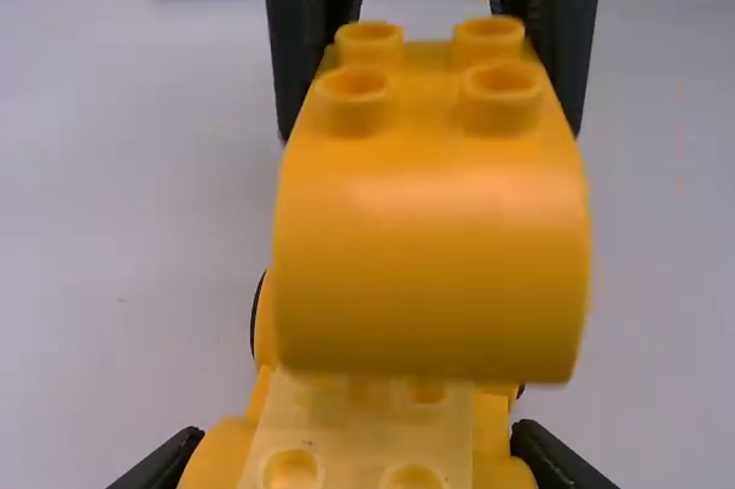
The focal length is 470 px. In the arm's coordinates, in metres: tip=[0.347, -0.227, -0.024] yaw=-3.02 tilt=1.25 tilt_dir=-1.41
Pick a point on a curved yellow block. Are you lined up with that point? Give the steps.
Curved yellow block: at (433, 263)
Going straight down, the gripper lands at: (360, 450)
Error right in the image ~ 0.014 m
Error up in the image ~ -0.006 m, ignoring height (the point only appears above the landing spot because of the viewpoint)
Image right, in the arm's axes = (cos(yaw), sin(yaw)) = (cos(-3.02), sin(-3.02)) = (-0.993, -0.121)
Image up, in the arm's axes = (-sin(yaw), cos(yaw)) = (0.121, -0.993)
Move = error right * image right + error up * image up = 0.014 * (-0.993, -0.121) + (-0.006) * (0.121, -0.993) = (-0.015, 0.004) m
Target = tip + move = (0.347, -0.227) + (-0.015, 0.004) = (0.332, -0.223) m
Length of the move = sqrt((-0.015)**2 + 0.004**2) = 0.016 m
Lined up (within 0.02 m)? 0.016 < 0.02, so yes
